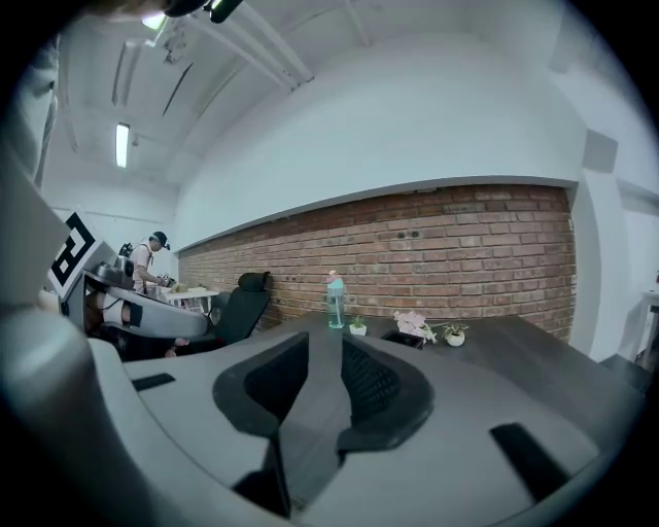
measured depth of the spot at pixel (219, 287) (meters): 1.694
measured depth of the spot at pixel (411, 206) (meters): 0.757
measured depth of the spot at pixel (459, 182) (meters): 0.571
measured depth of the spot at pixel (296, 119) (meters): 1.004
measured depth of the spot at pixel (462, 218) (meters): 0.629
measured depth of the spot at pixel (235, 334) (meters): 0.918
